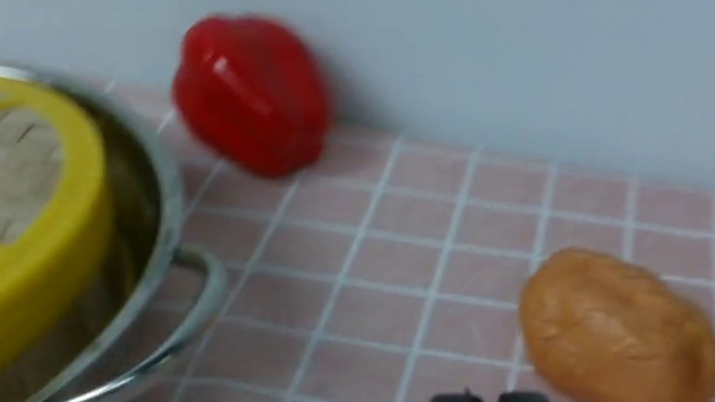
- How far off is the spot at pixel [535, 124] from the pot @ [154, 211]?
- 237 mm.
- How much distance separates the camera from the spot at pixel [463, 331]?
- 404 mm.
- What depth would a depth sensor at the camera report for the pot @ [154, 211]?
- 368 mm.
- Which is closest to the camera between the spot at pixel [351, 55] and the spot at pixel [452, 375]?
- The spot at pixel [452, 375].
- For this image, determine the depth of the spot at pixel [557, 10].
- 469 mm.
- Work out how far the spot at pixel [611, 289] is from the camera's viewpoint.
- 350 mm.
